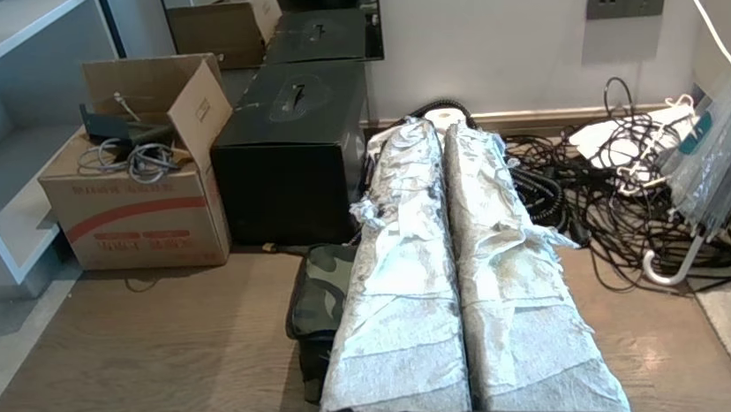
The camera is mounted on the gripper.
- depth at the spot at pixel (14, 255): 1083 mm
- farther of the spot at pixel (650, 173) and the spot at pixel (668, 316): the spot at pixel (650, 173)
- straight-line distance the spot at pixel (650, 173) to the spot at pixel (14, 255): 1270 mm
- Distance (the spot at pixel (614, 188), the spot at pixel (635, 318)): 337 mm
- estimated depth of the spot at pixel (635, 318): 975 mm
